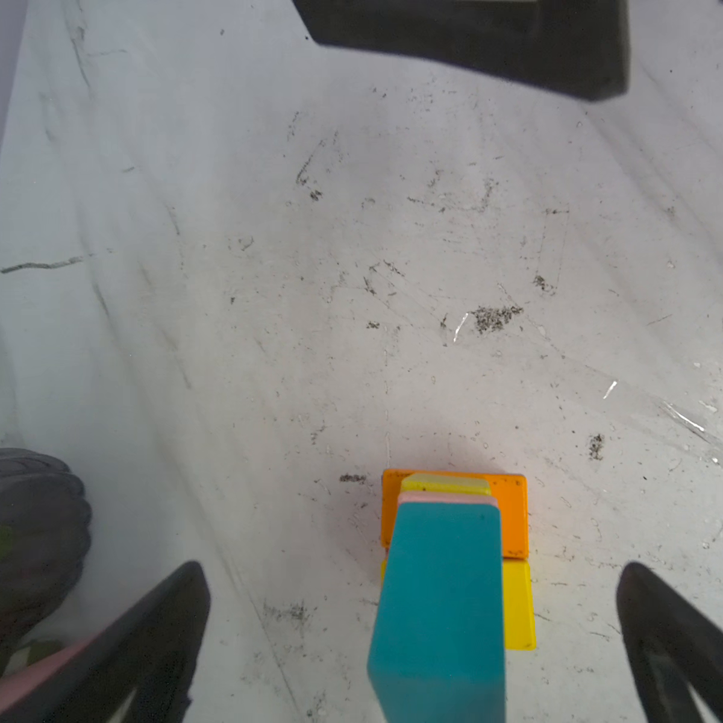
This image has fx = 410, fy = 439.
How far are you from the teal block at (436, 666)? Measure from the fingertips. 1.4 centimeters
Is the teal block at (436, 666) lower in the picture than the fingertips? yes
